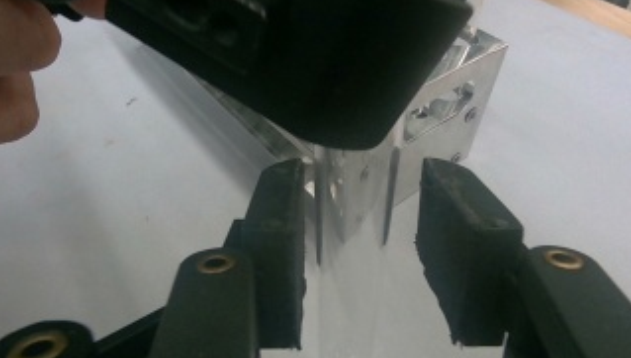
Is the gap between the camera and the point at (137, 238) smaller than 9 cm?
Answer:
No
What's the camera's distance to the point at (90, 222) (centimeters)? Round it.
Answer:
The camera is 22 cm from the point at (90, 222).
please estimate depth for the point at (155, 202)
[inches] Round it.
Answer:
Looks like 9 in.
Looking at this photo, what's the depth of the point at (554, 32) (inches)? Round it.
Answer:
Estimated at 14 in.
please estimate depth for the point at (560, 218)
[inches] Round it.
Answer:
It's about 9 in away.
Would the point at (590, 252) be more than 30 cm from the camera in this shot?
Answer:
No
